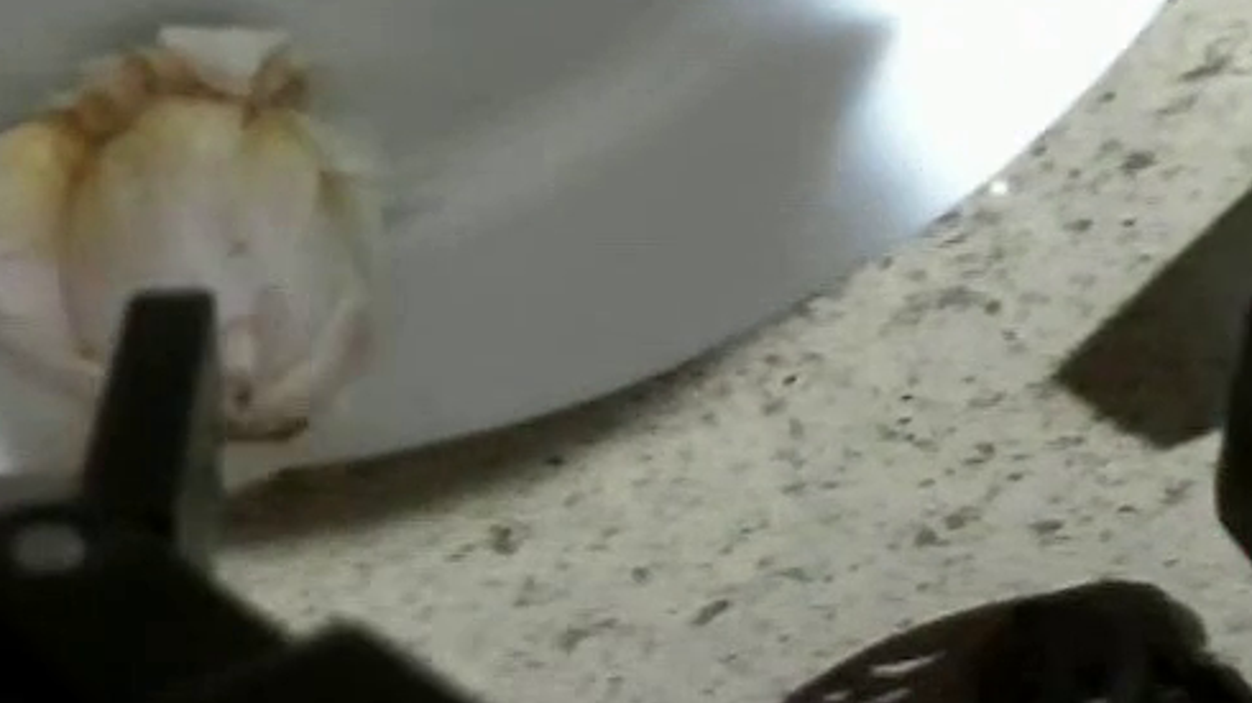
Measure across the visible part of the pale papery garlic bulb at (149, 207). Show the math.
Real span ≈ 4.8 cm
Opposite edges: (67, 87), (302, 431)
Apparent span = √((302 - 67)² + (431 - 87)²) = 417 px
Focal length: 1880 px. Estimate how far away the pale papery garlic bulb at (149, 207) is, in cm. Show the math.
Distance = focal length × real span / apparent span = 1880 × 4.8 / 417 = 21.6 cm
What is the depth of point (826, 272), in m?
0.241
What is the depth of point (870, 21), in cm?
21.8
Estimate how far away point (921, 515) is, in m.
0.335
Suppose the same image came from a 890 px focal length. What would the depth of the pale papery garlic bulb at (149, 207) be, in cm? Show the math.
Distance = focal length × real span / apparent span = 890 × 4.8 / 417 = 10.2 cm
